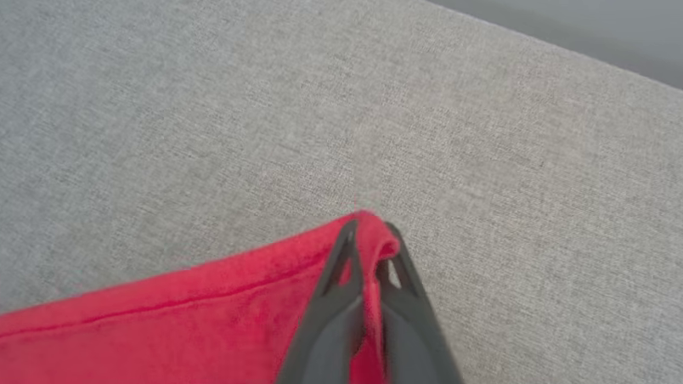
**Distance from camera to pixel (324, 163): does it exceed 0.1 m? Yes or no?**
yes

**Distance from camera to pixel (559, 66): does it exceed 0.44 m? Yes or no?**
no

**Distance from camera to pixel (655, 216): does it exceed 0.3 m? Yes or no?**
no

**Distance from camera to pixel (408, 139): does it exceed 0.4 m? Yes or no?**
no

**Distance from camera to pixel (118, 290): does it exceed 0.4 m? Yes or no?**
no

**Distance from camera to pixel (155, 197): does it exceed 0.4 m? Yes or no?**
no

